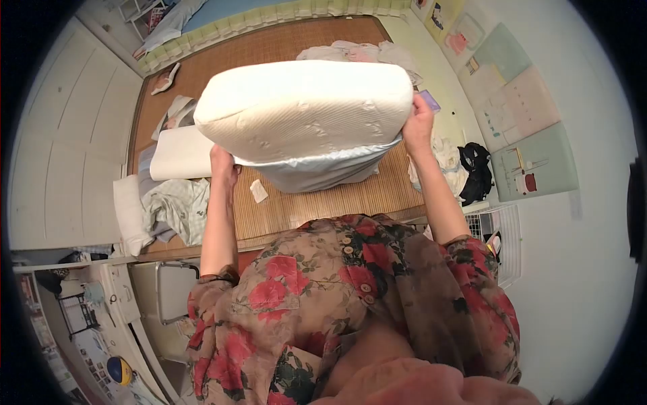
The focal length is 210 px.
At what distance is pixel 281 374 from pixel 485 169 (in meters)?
1.129

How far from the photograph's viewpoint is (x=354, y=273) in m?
0.238

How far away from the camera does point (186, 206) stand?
0.832 meters

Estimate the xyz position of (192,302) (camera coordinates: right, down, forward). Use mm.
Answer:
(-234, 161, 283)

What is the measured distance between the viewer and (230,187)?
1.335ft

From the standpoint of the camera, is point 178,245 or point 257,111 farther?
point 178,245

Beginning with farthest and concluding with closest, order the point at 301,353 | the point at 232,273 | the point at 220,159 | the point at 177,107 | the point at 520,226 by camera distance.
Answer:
the point at 177,107, the point at 520,226, the point at 220,159, the point at 232,273, the point at 301,353

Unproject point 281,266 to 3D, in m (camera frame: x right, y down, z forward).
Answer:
(-0.058, 0.072, 0.259)

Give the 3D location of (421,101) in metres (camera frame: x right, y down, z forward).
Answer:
(0.170, -0.195, 0.305)

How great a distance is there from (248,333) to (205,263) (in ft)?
0.777

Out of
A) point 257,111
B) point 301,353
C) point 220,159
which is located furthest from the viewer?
point 220,159

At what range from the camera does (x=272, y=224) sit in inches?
35.98

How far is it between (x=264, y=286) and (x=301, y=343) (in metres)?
0.090

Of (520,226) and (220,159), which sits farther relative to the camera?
(520,226)

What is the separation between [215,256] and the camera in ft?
1.198

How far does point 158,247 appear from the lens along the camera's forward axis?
2.885 feet

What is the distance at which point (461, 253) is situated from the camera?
282 mm

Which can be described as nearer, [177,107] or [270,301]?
[270,301]

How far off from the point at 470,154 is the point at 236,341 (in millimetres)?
1157

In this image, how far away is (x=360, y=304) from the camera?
19.8 cm

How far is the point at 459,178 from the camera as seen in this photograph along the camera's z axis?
84.1 cm

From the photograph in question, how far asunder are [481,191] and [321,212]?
79.9 centimetres

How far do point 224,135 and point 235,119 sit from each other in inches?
1.61
